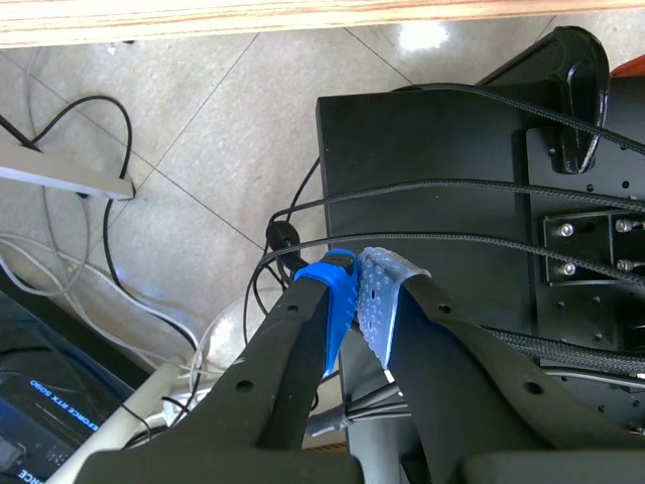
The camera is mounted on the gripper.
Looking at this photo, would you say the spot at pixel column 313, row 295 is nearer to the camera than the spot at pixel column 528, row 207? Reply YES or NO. YES
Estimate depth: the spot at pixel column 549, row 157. About 306 millimeters
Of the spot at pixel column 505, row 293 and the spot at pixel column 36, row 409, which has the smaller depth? The spot at pixel column 505, row 293
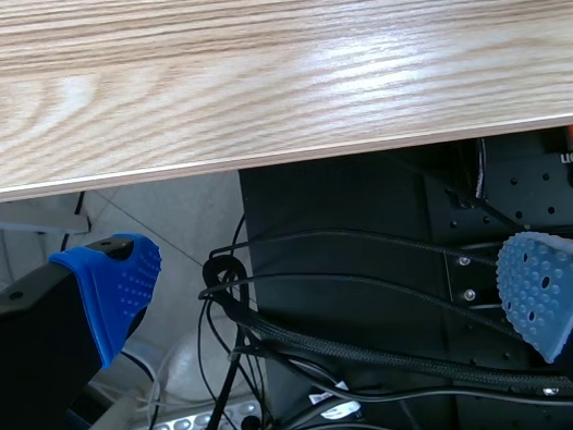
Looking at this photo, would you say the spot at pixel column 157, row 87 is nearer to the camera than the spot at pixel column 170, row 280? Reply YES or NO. YES
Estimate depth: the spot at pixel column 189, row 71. About 144 millimeters
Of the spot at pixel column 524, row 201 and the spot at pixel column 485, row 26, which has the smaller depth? The spot at pixel column 485, row 26
